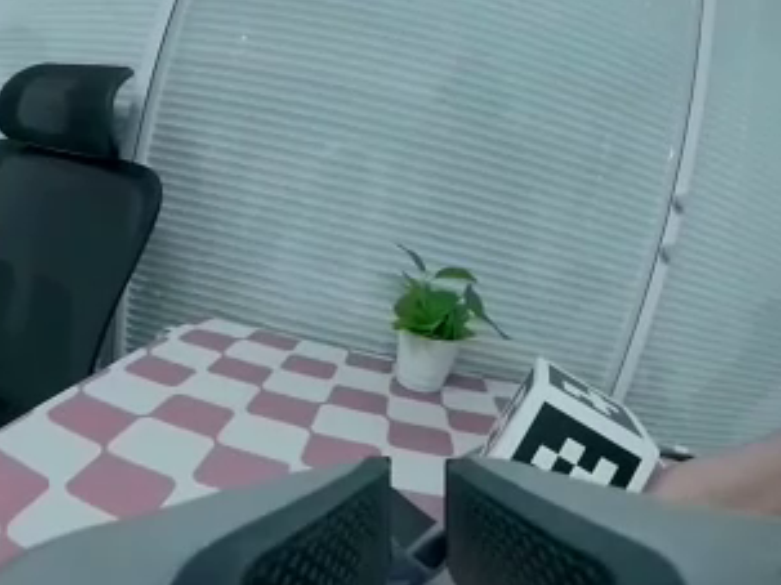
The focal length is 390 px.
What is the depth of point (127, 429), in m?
0.33
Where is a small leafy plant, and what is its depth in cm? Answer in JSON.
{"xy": [439, 302], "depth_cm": 62.4}
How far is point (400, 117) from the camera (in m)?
0.69
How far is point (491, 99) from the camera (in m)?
0.69
